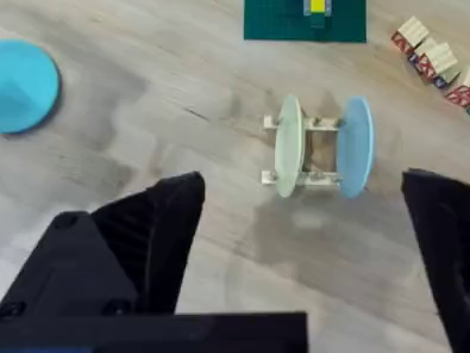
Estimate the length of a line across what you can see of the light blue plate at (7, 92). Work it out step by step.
True size ≈ 11.5 cm
Opposite edges: (8, 39), (8, 132)
Size in the image = 132 − 39 = 93 px
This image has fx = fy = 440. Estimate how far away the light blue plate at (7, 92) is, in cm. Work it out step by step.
Depth = focal length × true size ÷ size in the image = 440 × 11.5 ÷ 93 = 54.4 cm
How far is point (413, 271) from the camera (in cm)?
53.8
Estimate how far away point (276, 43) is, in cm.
56.2
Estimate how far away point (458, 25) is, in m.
0.58
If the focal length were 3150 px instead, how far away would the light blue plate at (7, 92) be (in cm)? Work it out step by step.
Depth = focal length × true size ÷ size in the image = 3150 × 11.5 ÷ 93 = 389.5 cm
